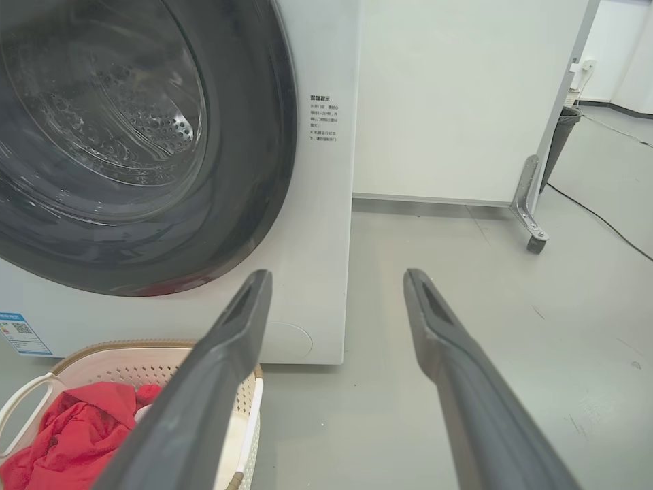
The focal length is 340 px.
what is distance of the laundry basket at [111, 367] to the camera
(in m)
0.488
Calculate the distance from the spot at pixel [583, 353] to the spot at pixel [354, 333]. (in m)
0.470
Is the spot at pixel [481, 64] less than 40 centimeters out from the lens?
no
